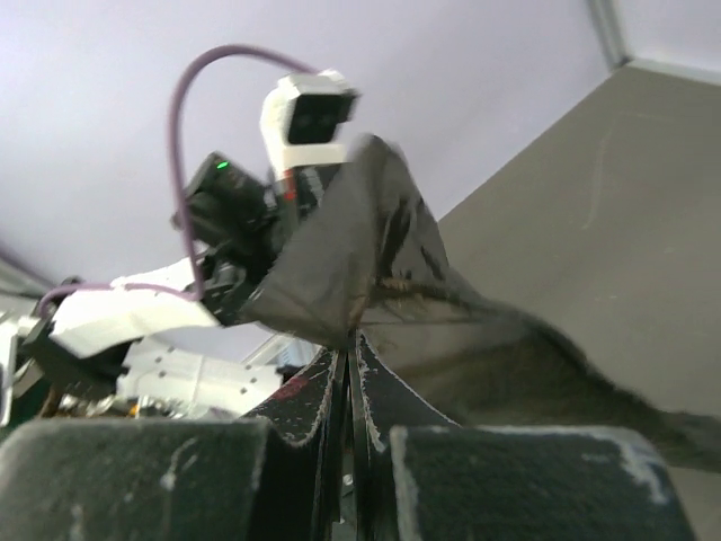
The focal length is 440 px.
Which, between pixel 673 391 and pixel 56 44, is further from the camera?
pixel 56 44

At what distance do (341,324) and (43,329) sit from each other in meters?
0.454

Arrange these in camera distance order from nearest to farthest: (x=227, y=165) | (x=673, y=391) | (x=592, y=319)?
(x=227, y=165) < (x=673, y=391) < (x=592, y=319)

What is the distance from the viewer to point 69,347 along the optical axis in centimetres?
46.5

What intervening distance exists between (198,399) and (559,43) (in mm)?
816

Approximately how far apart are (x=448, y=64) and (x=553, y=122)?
228 millimetres

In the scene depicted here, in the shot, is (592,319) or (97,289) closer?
(97,289)

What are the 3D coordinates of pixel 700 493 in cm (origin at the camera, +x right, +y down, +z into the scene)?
(30.5, 19.6, 39.2)

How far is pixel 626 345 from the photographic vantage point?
50.0cm

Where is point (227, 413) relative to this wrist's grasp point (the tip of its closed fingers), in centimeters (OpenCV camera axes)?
(-16.9, 16.0, 42.2)

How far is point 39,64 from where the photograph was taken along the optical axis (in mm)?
579

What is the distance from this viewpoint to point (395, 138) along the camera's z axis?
0.777 m

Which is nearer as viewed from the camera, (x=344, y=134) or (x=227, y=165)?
(x=227, y=165)

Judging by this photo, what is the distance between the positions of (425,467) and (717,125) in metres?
0.764

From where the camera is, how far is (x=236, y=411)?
1.861 ft

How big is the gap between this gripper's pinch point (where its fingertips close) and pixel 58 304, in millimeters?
458

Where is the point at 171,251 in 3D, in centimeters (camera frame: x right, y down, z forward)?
(-32.9, -3.9, 76.8)

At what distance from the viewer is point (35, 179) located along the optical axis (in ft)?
2.132

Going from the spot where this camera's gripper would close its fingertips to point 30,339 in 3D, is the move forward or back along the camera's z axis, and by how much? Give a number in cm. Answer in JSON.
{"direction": "forward", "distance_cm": 29.5}

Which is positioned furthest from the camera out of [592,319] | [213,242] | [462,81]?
[462,81]

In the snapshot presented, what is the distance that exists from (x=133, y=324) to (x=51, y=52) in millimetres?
407

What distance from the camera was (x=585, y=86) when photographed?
32.47 inches

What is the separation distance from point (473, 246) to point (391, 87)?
0.973ft

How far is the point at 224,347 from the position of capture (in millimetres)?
916

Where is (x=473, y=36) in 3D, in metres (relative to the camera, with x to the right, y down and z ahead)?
(0.186, -0.391, 0.720)

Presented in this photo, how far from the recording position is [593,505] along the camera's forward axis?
0.030 metres

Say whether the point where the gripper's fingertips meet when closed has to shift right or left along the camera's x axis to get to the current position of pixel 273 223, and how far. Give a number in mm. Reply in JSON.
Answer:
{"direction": "left", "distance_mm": 68}
